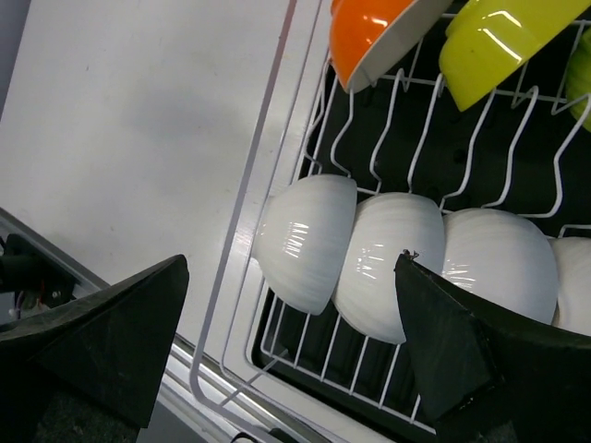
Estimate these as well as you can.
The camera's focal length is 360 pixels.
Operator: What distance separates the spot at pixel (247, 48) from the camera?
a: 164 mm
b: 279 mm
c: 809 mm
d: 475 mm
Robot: d: 475 mm
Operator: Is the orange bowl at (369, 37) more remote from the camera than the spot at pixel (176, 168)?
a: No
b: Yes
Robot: a: No
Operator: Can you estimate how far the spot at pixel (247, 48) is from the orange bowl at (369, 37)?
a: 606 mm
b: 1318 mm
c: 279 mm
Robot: c: 279 mm
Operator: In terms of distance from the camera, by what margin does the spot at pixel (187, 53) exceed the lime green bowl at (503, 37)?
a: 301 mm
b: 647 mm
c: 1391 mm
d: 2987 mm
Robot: a: 301 mm
